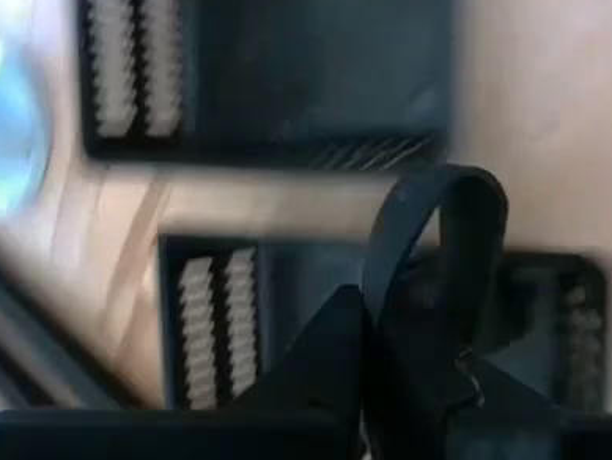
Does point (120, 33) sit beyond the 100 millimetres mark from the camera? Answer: Yes
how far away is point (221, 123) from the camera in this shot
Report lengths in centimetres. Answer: Point (221, 123) has a depth from the camera of 24 centimetres.
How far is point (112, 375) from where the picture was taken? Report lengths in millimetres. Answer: From the viewpoint of this photo, point (112, 375) is 301 millimetres away.
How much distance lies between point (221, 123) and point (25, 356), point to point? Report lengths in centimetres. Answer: distance from point (221, 123) to point (25, 356) is roughly 21 centimetres
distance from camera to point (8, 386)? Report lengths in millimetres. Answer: Point (8, 386) is at a depth of 334 millimetres.
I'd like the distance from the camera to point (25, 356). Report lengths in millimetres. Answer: In this image, the depth of point (25, 356) is roughly 328 millimetres.
